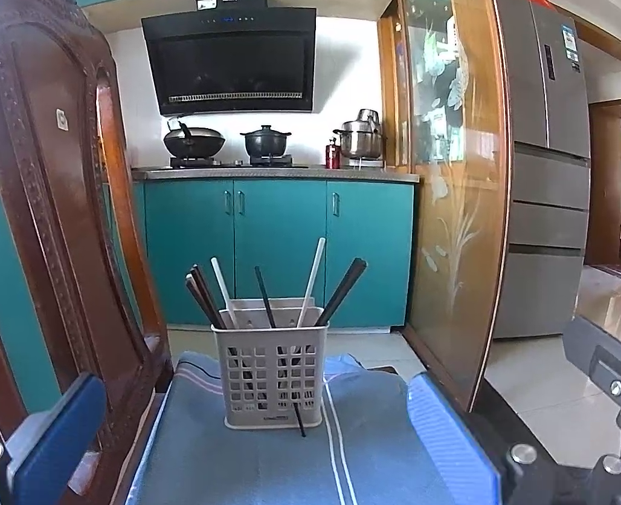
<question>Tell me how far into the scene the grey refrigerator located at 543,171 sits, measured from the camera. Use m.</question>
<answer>1.59</answer>
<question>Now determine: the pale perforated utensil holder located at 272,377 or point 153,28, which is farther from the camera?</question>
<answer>point 153,28</answer>
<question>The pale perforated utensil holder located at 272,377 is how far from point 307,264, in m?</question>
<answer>1.30</answer>
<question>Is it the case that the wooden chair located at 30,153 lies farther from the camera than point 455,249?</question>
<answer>No.</answer>
